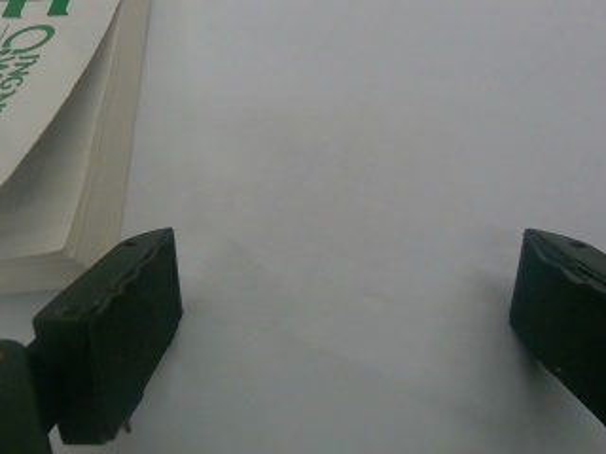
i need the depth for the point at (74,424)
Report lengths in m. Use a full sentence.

In camera coordinates, the point at (74,424) has a depth of 0.062 m.

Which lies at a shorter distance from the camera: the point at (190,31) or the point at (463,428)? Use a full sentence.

Comparing how far the point at (190,31) and the point at (463,428) are from the camera, the nearer is the point at (463,428).

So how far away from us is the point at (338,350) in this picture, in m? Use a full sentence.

The distance between the camera and the point at (338,350) comes out to 0.098 m.

